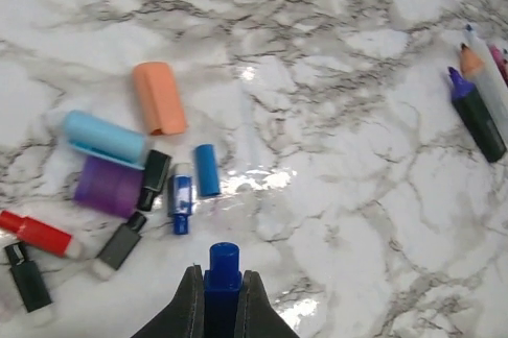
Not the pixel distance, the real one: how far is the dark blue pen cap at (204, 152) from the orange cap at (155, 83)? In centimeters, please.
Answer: approx. 4.7 centimeters
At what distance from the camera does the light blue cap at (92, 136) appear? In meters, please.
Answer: approx. 0.205 meters
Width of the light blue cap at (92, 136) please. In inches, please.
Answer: approx. 0.7 inches
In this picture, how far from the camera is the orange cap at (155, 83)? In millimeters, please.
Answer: approx. 226 millimeters
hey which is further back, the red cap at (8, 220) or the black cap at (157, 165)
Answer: the black cap
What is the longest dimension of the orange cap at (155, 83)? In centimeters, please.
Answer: approx. 4.1 centimeters
